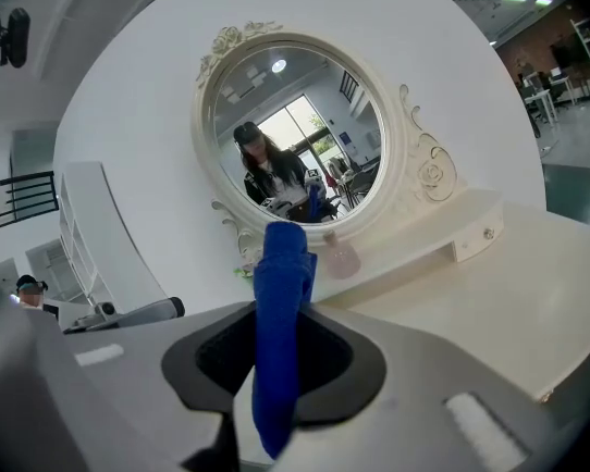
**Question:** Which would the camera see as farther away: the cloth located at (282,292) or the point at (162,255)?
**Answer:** The point at (162,255).

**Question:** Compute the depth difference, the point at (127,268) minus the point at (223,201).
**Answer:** Approximately 17.3 centimetres.

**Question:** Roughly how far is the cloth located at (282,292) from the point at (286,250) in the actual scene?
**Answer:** Approximately 2.6 centimetres.

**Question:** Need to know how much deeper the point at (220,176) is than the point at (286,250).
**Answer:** Approximately 30.5 centimetres.

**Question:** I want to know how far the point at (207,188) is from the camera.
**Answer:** Approximately 46.6 centimetres.

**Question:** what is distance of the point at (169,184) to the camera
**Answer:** Approximately 48.7 centimetres.

